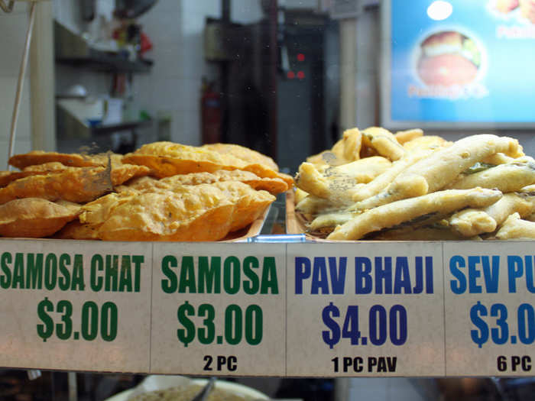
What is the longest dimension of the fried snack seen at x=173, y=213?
Approximately 0.163 m.
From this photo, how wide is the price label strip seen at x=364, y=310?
Approximately 0.120 m.
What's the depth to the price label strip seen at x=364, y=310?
Approximately 0.574 m.
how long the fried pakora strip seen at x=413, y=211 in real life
Approximately 0.139 m.
